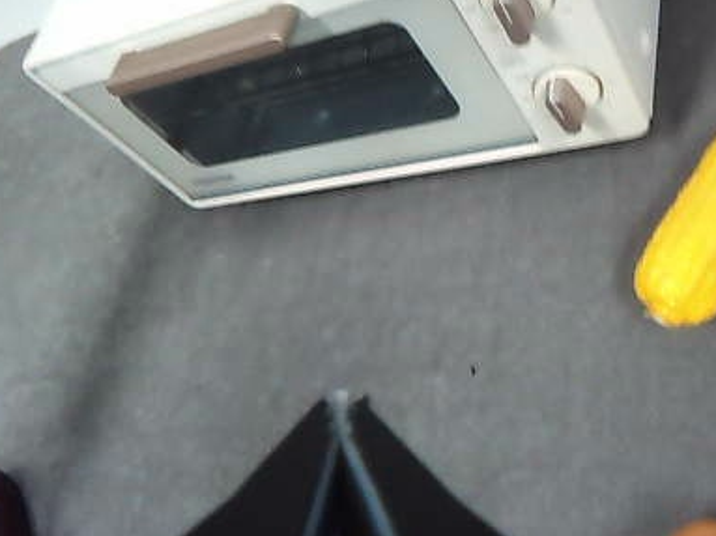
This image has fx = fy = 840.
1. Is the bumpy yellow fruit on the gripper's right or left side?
Right.
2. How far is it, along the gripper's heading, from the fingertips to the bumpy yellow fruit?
About 274 mm.
